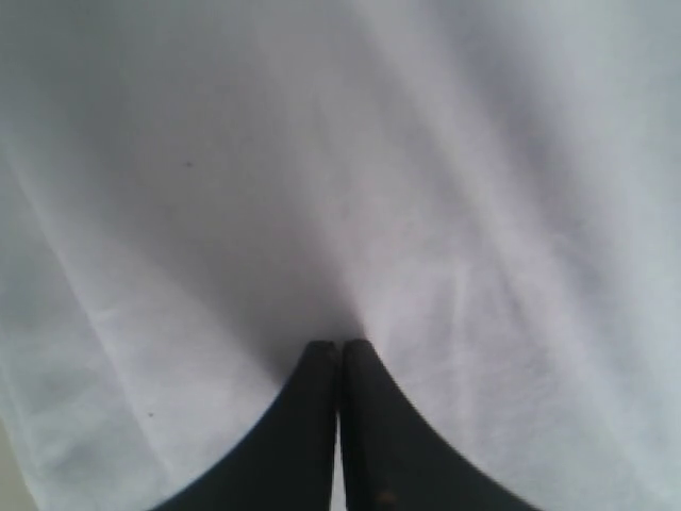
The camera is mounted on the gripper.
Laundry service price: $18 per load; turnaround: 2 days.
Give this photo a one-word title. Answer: Fabric
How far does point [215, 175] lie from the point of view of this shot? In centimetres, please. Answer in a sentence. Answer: The z-distance from the camera to point [215, 175] is 11.2 cm.
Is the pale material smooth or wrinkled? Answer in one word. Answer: Wrinkled
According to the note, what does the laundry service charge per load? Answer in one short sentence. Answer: It charges $18 per load.
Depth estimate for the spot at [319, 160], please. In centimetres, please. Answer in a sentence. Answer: The spot at [319, 160] sits 11.4 cm from the camera.
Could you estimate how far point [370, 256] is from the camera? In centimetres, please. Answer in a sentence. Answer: Along the camera's viewing axis, point [370, 256] is 11.6 cm out.
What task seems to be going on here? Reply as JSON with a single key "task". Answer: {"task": "handling a piece of cloth with a gripper"}
